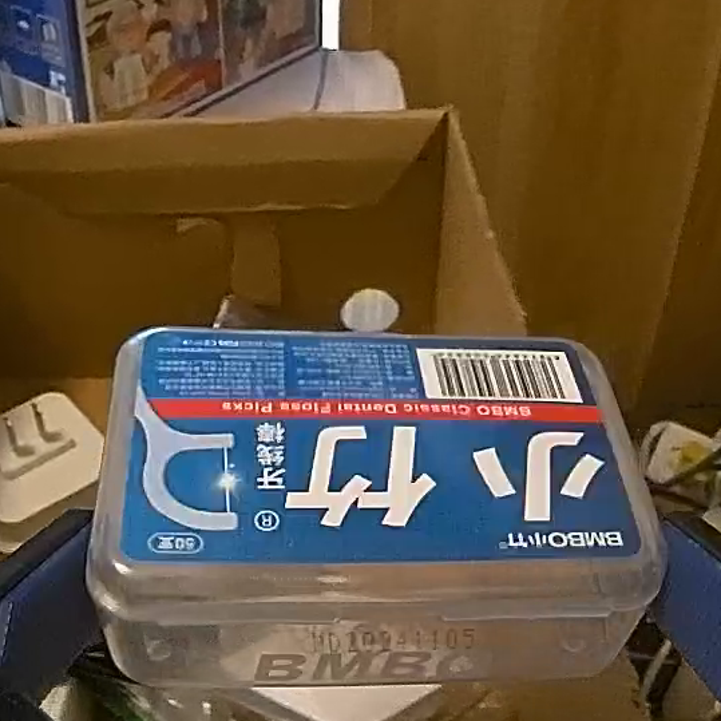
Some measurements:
Suppose a half-photo thumbnail must include the white plug adapter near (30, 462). Which half, right or left, should it show? Answer: Left.
Which way should the gripper drift, left or right, to bump into the white plug adapter? Answer: Left.
